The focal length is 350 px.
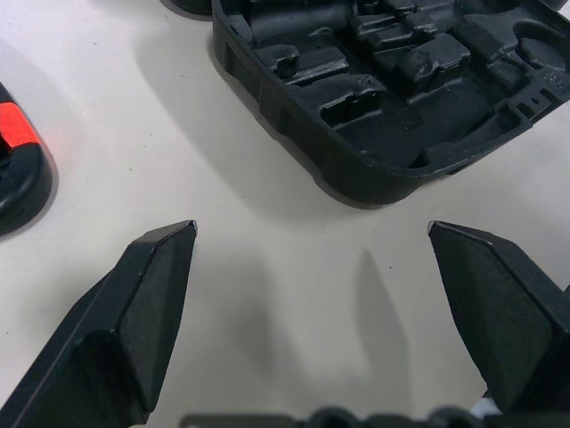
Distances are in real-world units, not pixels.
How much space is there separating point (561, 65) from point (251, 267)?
0.221m

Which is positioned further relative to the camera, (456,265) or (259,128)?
(259,128)

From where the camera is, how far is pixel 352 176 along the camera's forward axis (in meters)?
0.130

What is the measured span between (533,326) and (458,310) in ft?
0.077

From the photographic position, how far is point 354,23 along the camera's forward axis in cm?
18.1

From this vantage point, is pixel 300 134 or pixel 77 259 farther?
pixel 300 134

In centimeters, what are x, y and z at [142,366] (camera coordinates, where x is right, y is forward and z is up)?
(-2.7, 6.5, -2.8)

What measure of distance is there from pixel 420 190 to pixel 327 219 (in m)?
0.048

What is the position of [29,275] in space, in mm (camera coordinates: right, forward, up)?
(-76, 103, -18)

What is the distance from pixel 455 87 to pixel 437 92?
0.046ft

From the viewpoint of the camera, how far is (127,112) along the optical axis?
0.136 meters

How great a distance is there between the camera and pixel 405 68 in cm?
17.2

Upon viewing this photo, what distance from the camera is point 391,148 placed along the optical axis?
6.17 inches

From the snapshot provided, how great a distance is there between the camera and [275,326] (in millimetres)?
112

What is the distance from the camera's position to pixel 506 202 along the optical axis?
0.533 feet

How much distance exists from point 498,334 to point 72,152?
0.139m

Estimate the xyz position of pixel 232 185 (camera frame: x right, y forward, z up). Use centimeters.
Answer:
(-2.0, 13.1, 1.1)

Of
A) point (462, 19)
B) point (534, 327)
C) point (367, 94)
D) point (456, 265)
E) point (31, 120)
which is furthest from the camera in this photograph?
point (462, 19)

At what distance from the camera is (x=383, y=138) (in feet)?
0.521

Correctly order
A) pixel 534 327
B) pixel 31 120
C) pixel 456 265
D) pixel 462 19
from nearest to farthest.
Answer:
1. pixel 534 327
2. pixel 456 265
3. pixel 31 120
4. pixel 462 19

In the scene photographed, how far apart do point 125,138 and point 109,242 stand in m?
0.042

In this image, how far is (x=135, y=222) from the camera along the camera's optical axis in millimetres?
117
